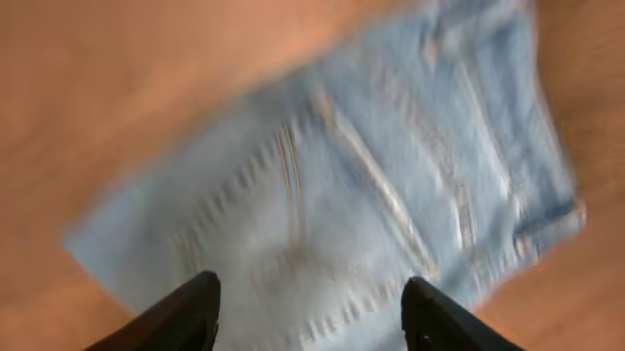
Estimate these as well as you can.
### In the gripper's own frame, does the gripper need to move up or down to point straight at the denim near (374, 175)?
down

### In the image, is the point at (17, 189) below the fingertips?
nope

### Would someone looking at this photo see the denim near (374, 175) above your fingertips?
yep

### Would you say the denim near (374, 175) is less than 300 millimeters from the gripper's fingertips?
yep

